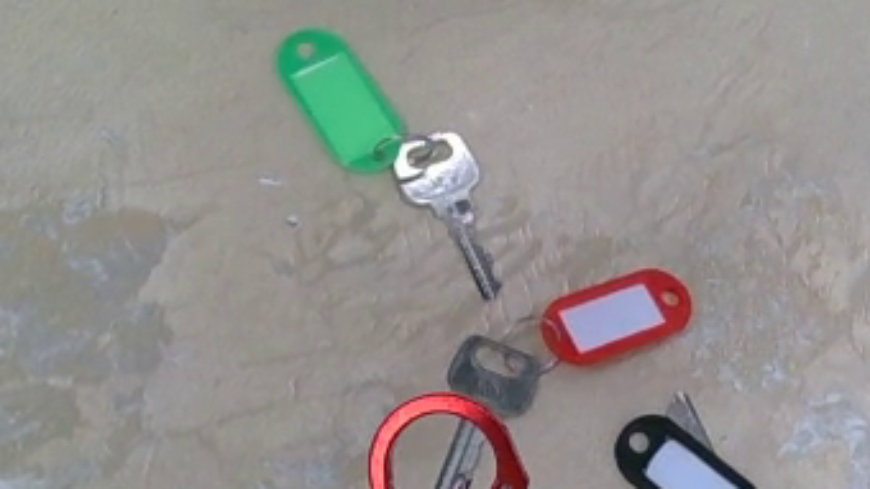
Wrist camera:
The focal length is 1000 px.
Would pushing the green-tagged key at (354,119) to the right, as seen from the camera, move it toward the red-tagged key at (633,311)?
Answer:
yes
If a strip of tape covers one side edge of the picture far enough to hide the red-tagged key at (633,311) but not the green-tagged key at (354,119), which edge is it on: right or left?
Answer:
right
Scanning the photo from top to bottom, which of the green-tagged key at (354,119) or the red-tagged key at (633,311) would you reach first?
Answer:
the green-tagged key
